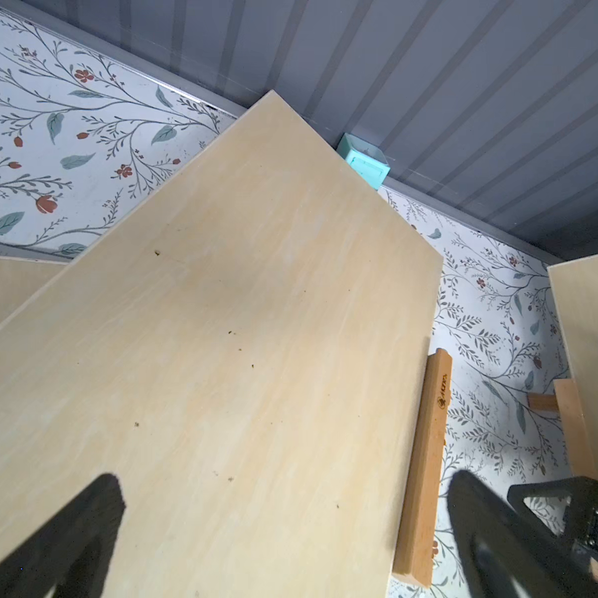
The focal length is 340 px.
how far the small teal box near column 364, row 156 from gripper fingers
In millimeters, please.
396 mm.
how far the wooden strip near column 417, row 528 from gripper fingers
In millimeters, please.
212 mm.
